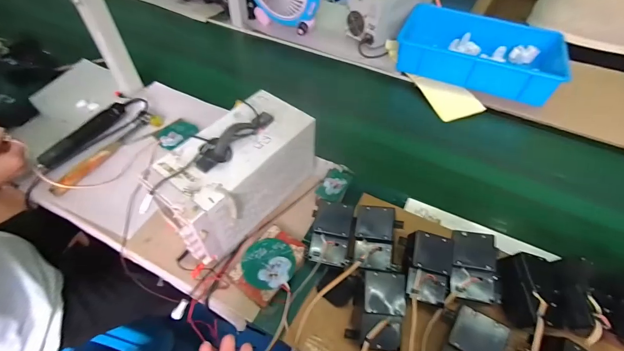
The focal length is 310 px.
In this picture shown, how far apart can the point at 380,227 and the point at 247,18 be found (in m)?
0.830

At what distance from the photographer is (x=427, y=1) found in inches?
37.86

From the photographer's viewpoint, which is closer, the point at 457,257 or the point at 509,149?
the point at 457,257

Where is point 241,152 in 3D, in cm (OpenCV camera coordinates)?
(-10.9, -3.5, 48.3)

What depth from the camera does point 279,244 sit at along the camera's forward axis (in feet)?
1.747

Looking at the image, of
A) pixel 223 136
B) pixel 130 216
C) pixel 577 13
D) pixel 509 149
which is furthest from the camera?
pixel 577 13

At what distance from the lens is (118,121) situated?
684 mm

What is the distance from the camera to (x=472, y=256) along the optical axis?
0.470m

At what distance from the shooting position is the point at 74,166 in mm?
623

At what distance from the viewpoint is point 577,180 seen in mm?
744

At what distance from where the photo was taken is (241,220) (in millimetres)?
512

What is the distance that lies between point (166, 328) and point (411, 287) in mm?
971

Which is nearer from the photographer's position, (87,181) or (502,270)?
(502,270)

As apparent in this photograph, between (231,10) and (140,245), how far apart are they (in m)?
0.759

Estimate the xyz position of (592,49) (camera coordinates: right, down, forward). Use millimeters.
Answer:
(1024, -459, 1145)

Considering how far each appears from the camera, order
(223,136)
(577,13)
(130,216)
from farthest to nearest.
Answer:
(577,13) → (130,216) → (223,136)

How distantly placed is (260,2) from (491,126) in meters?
0.774

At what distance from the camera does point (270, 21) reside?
3.348ft

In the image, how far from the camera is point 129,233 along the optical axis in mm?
554

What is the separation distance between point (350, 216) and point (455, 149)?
548mm

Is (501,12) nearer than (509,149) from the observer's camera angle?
No

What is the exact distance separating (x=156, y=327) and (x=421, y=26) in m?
1.272

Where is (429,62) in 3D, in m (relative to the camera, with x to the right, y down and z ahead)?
(0.331, -0.317, 0.878)
